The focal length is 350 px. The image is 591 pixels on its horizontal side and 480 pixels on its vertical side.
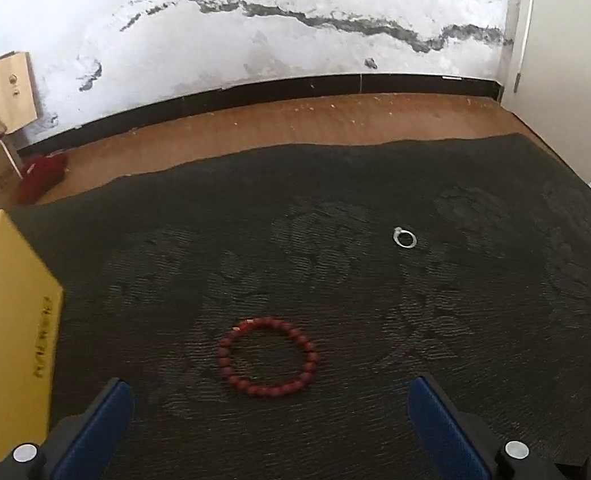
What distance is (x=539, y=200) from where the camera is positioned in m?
0.34

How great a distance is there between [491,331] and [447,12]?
63.62 inches

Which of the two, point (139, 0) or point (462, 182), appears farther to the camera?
point (139, 0)

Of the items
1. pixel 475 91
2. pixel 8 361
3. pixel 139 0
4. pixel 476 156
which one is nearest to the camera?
pixel 8 361

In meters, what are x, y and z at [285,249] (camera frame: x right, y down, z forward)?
(-0.008, 0.008, 0.293)

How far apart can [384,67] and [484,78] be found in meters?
0.58

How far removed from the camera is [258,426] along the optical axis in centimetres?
19.4

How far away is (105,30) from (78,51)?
148 mm

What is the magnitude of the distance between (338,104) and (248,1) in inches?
23.22

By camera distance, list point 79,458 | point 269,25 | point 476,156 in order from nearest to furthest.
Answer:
point 79,458 < point 476,156 < point 269,25

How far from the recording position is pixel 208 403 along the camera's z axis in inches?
8.03

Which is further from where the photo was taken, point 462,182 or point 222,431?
point 462,182

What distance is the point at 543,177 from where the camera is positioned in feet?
1.23

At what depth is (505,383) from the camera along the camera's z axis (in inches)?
8.01

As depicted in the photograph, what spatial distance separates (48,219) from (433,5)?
5.391 feet

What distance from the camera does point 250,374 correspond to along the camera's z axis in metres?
0.22

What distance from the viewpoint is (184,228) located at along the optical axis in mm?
317

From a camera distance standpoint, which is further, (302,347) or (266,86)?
(266,86)

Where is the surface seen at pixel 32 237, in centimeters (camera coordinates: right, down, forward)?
(-30.9, -1.3, 32.6)

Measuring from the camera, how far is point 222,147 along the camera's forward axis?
1236mm

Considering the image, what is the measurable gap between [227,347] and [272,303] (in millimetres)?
49

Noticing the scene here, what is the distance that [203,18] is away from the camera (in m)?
1.14

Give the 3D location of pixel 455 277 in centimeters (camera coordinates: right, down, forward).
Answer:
(13.4, 2.8, 26.8)
